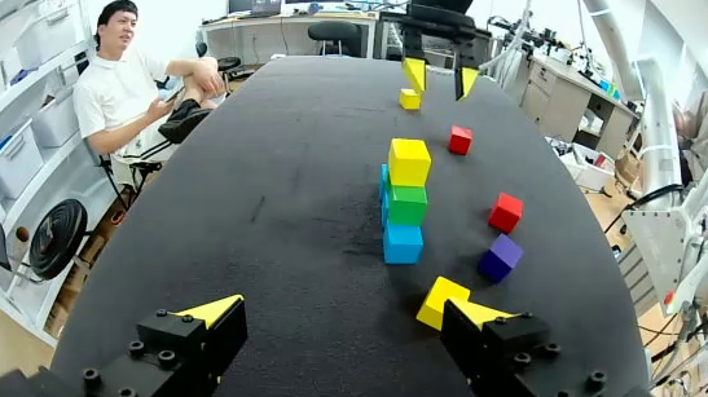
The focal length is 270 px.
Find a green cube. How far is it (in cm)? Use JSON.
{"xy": [405, 201], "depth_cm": 22.3}
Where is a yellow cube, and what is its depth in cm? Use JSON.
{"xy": [409, 159], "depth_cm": 21.7}
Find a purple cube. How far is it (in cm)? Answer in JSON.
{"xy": [501, 259], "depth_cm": 21.6}
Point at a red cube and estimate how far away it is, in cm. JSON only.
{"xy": [506, 214], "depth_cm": 26.4}
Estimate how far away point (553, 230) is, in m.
0.278
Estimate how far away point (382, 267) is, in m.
0.247
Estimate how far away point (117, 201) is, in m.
1.246
